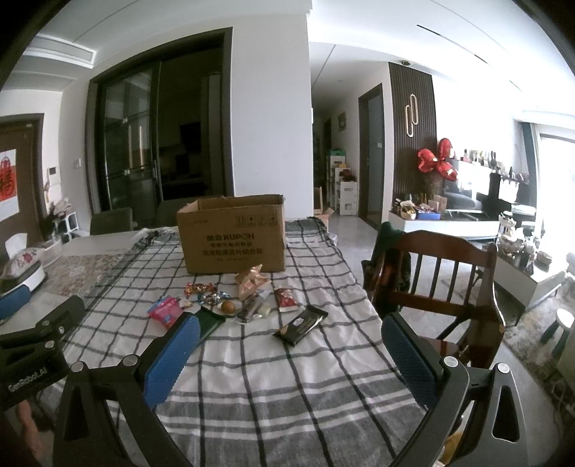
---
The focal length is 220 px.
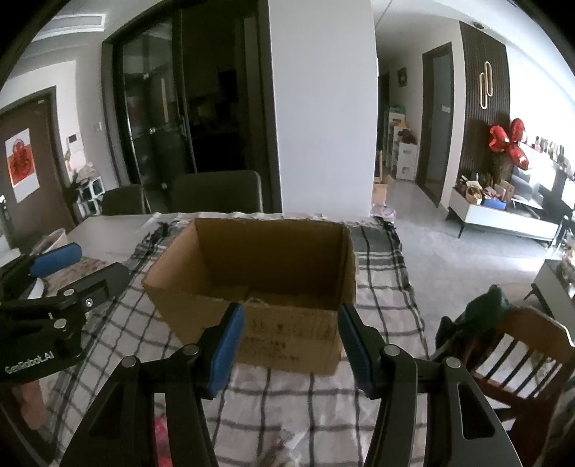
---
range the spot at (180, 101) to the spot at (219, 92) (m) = 0.30
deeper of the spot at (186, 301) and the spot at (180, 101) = spot at (180, 101)
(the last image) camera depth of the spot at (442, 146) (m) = 2.09
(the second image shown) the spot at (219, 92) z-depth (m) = 1.23
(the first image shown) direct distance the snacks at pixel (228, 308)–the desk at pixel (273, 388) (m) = 0.17
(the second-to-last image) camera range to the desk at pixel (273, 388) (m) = 0.22
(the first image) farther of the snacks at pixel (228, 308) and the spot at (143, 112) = spot at (143, 112)
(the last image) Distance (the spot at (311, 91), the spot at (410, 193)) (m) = 2.18
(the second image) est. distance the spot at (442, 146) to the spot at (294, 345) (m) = 3.01
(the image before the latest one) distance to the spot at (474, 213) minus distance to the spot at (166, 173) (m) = 0.79
